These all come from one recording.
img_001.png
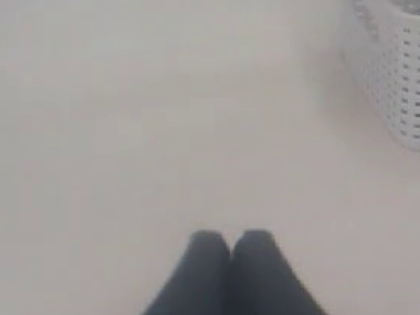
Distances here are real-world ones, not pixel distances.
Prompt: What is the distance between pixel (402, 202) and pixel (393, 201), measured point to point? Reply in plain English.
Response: The estimated distance from pixel (393, 201) to pixel (402, 202) is 0.5 cm.

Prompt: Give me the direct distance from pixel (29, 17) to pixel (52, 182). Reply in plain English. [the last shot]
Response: The 3D distance between pixel (29, 17) and pixel (52, 182) comes to 23.6 cm.

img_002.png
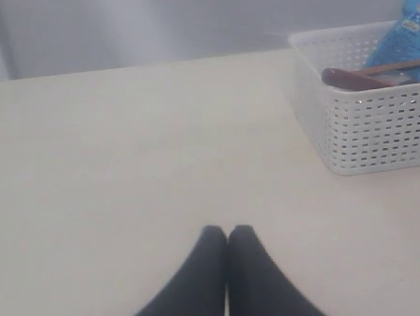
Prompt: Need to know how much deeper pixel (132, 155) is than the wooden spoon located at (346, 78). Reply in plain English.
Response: Behind the wooden spoon located at (346, 78), at a greater camera distance, sits pixel (132, 155), by 8.5 cm.

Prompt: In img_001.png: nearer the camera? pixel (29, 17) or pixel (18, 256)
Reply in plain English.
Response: Comparing how far pixel (29, 17) and pixel (18, 256) are from the camera, the nearer is pixel (18, 256).

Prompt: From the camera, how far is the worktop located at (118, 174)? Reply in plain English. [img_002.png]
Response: Seen from the camera, the worktop located at (118, 174) lies at a depth of 49.8 cm.

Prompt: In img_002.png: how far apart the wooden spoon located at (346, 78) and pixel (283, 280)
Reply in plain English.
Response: As the crow flies, the wooden spoon located at (346, 78) to pixel (283, 280) is 38.5 cm.

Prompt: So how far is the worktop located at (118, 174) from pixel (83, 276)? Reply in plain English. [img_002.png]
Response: Taking depth into account, the worktop located at (118, 174) and pixel (83, 276) are 13.6 cm apart.

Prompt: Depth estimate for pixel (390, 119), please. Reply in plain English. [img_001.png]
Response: The photo places pixel (390, 119) at a depth of 47.8 cm.

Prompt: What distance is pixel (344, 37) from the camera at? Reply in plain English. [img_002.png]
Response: Pixel (344, 37) appears at a camera distance of 53.5 cm.

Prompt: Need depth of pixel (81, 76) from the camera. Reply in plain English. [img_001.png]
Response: By my estimate, pixel (81, 76) is 56.6 cm from the camera.

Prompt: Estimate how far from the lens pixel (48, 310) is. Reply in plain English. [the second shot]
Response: Pixel (48, 310) sits 36.3 cm from the camera.

